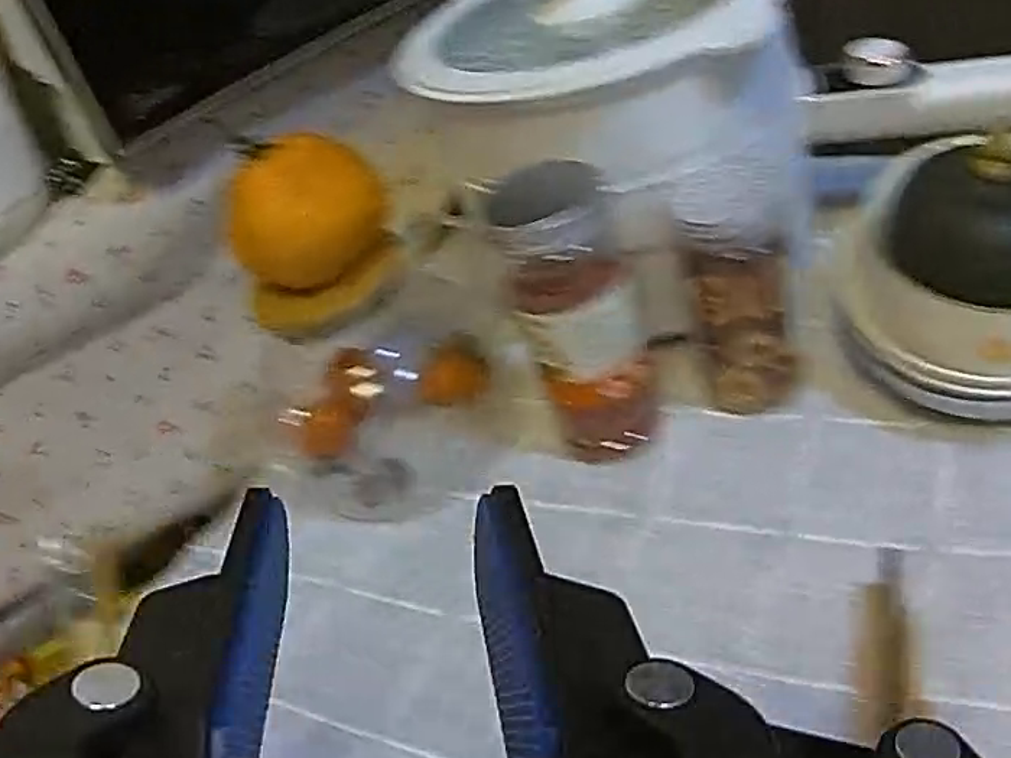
If I poke the right side of the orange seen at (304, 208), as seen in the image, does it move closer to the green squash?
A: no
B: yes
A
If the two objects switched spots, which would shift left in the camera's view, the orange seen at (304, 208) or the green squash?
A: the orange
B: the green squash
B
